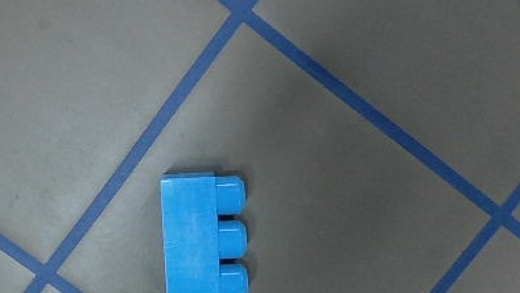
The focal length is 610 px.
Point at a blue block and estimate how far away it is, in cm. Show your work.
Position in the image: (199, 239)
Edge pixels: (164, 243), (245, 241)
Apparent size = √((245 - 164)² + (243 - 241)²) = 81 px
Real size ≈ 5.7 cm
Depth = focal length × real size / apparent size = 610 × 5.7 / 81 = 42.9 cm
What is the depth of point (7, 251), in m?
0.449
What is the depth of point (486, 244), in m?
0.456
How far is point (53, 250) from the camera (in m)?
0.450
